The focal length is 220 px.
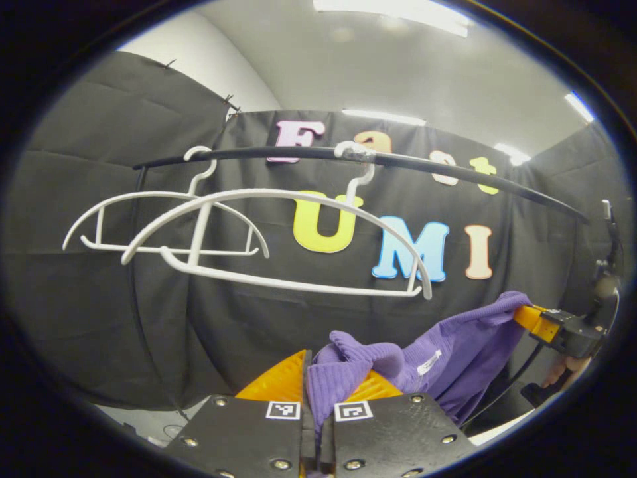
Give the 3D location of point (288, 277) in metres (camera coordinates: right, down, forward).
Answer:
(-0.139, 0.204, 0.975)

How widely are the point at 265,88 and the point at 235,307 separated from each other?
2.820m

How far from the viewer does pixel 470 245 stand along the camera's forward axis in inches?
35.79

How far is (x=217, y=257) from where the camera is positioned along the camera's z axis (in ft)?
3.273

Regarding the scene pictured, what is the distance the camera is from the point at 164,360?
66.2cm

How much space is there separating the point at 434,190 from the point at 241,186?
103.0cm

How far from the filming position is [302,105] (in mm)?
2624

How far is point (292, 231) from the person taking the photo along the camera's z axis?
1024 mm

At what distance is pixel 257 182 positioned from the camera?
105.7cm

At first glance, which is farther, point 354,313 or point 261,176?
point 261,176

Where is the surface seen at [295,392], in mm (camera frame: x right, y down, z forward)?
(-10, 82, 74)

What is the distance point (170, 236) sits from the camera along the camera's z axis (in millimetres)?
847

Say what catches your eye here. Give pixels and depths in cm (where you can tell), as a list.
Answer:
- purple ribbed knit garment [452, 352]
- black rail [419, 166]: 22.5 cm

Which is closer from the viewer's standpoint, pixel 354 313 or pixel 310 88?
pixel 354 313

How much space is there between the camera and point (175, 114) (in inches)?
28.64

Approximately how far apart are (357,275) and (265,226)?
52.2 cm

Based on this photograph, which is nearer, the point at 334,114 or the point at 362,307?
the point at 362,307

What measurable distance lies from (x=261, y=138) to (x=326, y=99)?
2.104 metres
